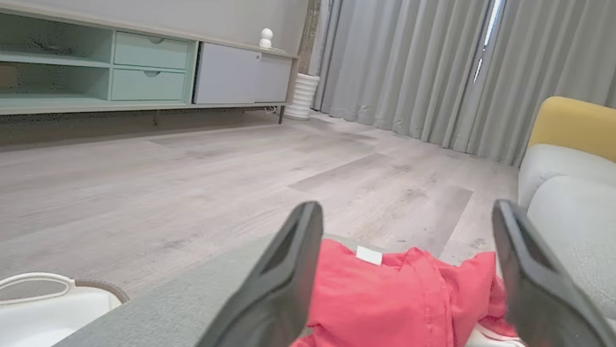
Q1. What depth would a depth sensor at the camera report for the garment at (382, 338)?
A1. 0.3 meters

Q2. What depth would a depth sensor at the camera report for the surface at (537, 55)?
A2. 3.2 meters

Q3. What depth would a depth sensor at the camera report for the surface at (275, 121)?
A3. 3.2 meters

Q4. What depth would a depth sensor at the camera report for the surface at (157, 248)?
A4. 1.2 meters

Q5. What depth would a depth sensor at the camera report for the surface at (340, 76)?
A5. 4.0 meters

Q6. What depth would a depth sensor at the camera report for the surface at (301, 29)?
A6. 3.7 meters

